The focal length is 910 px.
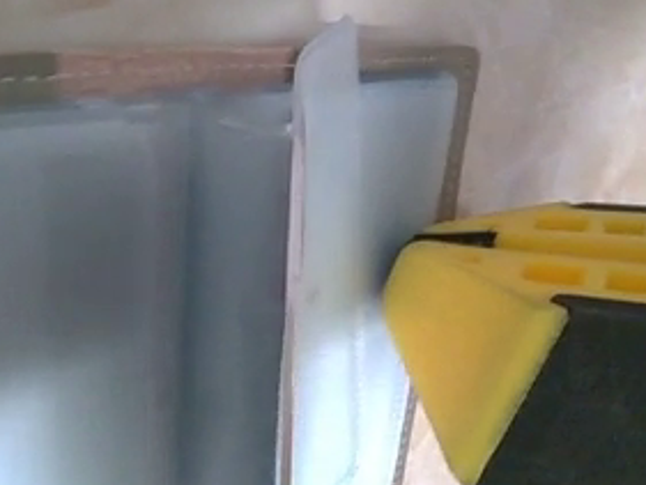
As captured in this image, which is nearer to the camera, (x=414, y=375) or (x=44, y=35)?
(x=44, y=35)

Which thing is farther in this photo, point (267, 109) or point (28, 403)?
point (267, 109)

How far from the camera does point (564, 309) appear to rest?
13.5 centimetres

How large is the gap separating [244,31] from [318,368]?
0.061 m

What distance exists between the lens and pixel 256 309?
0.145 meters

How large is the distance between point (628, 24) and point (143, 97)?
17.3 centimetres

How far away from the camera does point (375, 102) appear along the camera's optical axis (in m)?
0.157

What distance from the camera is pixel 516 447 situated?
14.3cm

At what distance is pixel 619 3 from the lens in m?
0.240

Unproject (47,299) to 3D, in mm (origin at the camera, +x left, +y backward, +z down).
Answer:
(34, -110, 7)

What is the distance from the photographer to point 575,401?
0.137 meters

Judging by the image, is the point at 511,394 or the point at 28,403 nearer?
the point at 28,403

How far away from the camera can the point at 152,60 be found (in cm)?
11.8

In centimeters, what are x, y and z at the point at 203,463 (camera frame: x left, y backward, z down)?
(1.9, -14.6, 3.6)

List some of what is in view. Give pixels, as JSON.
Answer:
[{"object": "upright clear sleeve", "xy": [300, 253]}]

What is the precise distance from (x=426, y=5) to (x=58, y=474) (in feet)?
0.341

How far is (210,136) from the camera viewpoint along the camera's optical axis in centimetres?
12.9

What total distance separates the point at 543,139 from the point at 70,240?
14.6cm
